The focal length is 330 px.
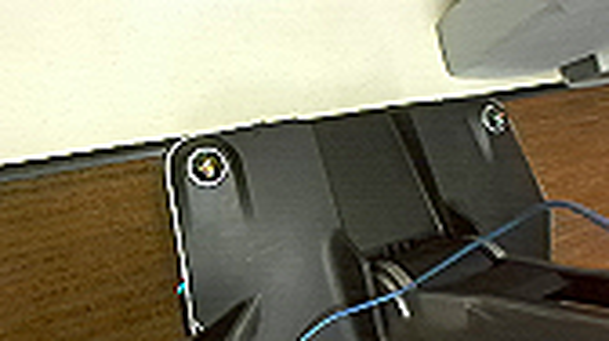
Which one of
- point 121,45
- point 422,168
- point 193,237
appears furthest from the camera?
point 121,45

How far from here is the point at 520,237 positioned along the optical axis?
0.583 metres

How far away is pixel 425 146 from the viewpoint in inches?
22.65

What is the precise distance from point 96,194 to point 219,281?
15.44 inches

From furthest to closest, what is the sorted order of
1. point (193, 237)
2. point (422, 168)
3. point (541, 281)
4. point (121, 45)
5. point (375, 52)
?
point (375, 52) > point (121, 45) > point (422, 168) > point (193, 237) > point (541, 281)

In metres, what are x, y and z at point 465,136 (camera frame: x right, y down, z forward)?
(0.298, -0.065, 0.608)

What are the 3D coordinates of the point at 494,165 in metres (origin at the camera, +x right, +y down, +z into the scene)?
(0.353, -0.011, 0.611)

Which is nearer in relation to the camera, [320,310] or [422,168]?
[320,310]

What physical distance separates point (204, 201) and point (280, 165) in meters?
0.121

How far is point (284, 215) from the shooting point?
0.471m

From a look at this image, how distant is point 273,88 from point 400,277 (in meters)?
0.581

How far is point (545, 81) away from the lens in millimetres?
1105

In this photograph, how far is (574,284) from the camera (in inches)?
13.24

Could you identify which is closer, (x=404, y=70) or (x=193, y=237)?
(x=193, y=237)

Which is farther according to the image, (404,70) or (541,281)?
(404,70)

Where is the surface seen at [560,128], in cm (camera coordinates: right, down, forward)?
(85.1, -14.1, 109.5)

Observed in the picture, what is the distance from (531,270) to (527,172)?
0.315 meters

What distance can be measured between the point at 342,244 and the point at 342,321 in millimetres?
100

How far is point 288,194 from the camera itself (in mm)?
483

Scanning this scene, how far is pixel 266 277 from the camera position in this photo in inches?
17.33

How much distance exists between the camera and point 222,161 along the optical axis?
461 millimetres

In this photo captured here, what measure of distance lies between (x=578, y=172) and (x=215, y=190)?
1190mm

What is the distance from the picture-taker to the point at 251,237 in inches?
17.79
